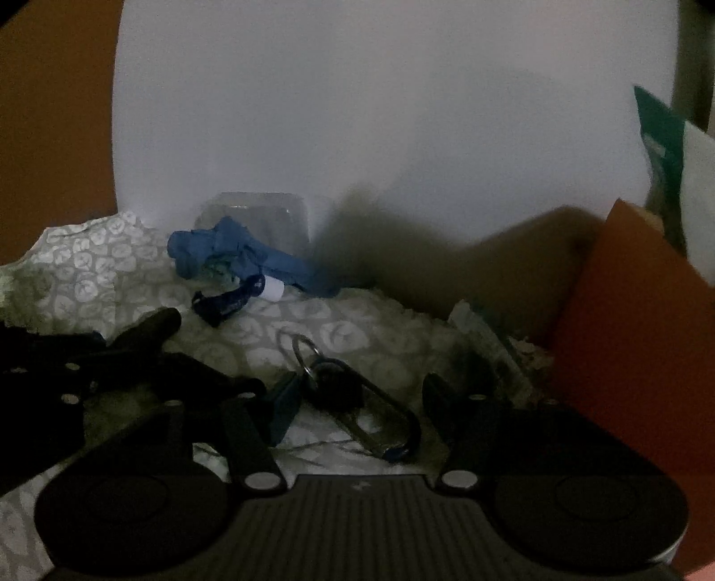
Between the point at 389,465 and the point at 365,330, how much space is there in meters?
0.06

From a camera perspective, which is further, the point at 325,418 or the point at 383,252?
the point at 383,252

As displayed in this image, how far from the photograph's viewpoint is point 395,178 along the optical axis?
160 millimetres

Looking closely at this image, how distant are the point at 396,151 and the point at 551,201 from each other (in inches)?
3.22

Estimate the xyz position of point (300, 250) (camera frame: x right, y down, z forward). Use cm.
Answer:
(-3.8, -3.2, 18.2)

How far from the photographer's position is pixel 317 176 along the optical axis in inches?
6.57

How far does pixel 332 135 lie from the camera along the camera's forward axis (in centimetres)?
15.5

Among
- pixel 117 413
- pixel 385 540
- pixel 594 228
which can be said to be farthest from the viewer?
pixel 594 228

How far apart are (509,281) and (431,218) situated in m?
0.05

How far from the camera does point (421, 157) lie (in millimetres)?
153

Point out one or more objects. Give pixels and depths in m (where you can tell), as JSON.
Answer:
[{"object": "blanket", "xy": [90, 268]}, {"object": "clear box", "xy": [255, 215]}, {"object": "clear clip", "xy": [371, 416]}, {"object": "small dark strap", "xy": [228, 302], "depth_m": 0.141}, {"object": "metal ring", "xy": [304, 353]}, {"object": "blue cloth", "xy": [224, 250], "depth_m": 0.153}]

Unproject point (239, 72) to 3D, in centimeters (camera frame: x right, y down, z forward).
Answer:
(-7.3, -13.2, 14.4)

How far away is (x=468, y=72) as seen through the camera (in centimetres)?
12.8

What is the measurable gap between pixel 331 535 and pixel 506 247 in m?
0.15

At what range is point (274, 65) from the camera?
0.14 meters

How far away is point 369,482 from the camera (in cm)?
5.7

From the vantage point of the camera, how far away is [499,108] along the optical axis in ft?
0.44

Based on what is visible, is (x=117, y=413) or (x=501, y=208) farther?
(x=501, y=208)
